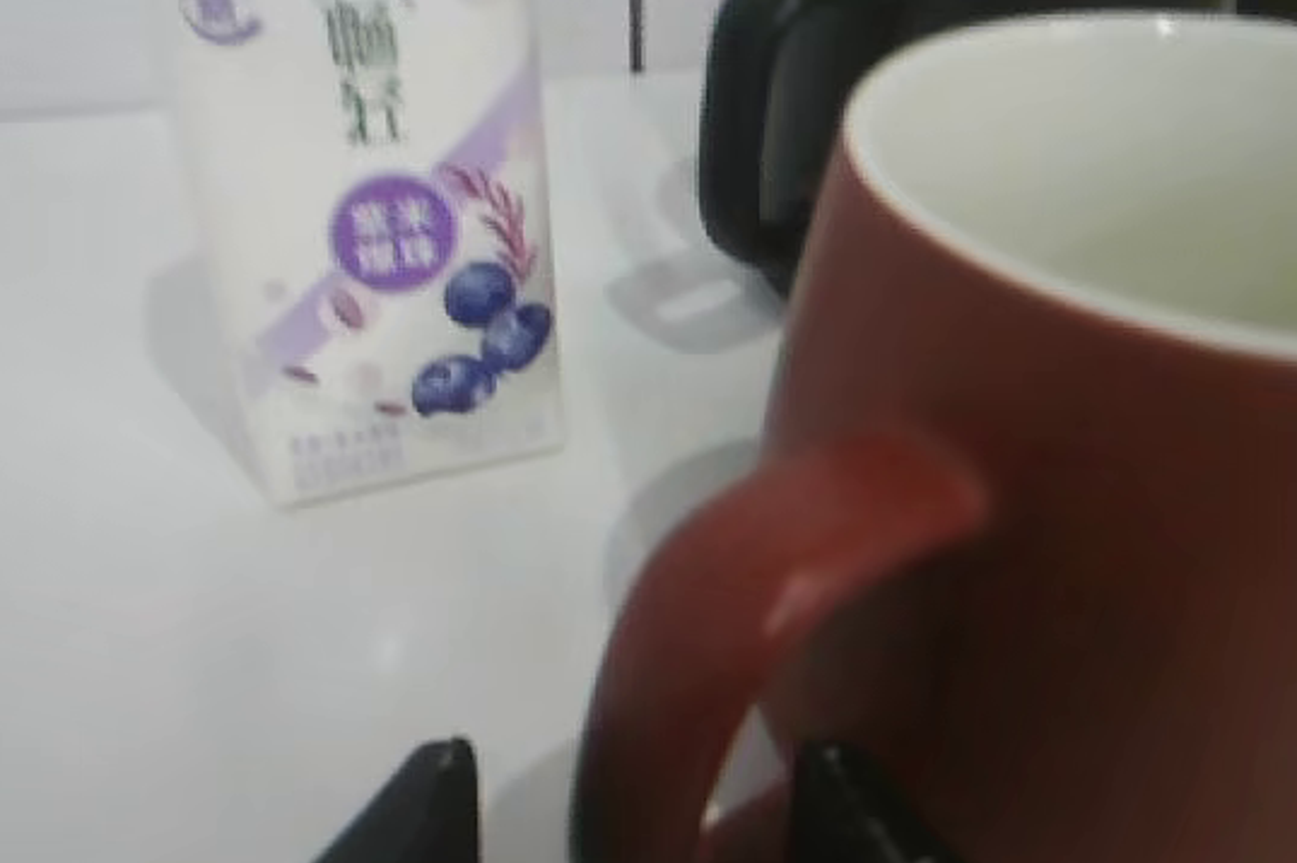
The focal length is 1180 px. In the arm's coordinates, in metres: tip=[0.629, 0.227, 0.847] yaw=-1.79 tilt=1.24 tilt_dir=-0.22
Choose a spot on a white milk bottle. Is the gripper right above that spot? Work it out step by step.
White milk bottle: pixel (372, 235)
Spot straight below the gripper: (625, 818)
Offset right in the image ≈ -0.038 m
Offset up in the image ≈ 0.092 m
Image right, in the arm's axes = (cos(yaw), sin(yaw)) = (cos(-1.79), sin(-1.79)) = (-0.217, -0.976)
Image up, in the arm's axes = (-sin(yaw), cos(yaw)) = (0.976, -0.217)
Move = offset right × image right + offset up × image up = -0.038 × (-0.217, -0.976) + 0.092 × (0.976, -0.217) = (0.098, 0.017) m
Goal = tip + move = (0.629, 0.227) + (0.098, 0.017) = (0.727, 0.244) m
Distance to move = √(0.098² + 0.017²) = 0.099 m
Lined up (within 0.02 m)? 0.099 ≥ 0.02, so no
